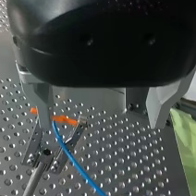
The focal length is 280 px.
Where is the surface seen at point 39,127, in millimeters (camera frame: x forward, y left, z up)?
(185, 39, -19)

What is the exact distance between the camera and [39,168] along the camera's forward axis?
0.709 ft

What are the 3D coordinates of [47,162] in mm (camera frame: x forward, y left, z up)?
(210, 38, -49)

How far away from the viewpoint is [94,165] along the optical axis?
0.378m

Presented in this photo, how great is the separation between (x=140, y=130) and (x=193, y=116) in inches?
6.42

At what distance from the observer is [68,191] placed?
333mm

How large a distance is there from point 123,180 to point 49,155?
7.56 inches

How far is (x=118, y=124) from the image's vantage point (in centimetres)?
45.1

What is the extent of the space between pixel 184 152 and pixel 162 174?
0.249ft

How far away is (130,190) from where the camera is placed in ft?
1.199

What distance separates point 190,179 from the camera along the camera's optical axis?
1.391ft

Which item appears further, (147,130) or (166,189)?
(147,130)

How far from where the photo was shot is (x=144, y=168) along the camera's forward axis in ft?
1.338

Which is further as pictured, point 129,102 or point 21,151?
point 129,102

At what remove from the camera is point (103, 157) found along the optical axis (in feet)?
1.273

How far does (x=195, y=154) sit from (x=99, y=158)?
0.179m
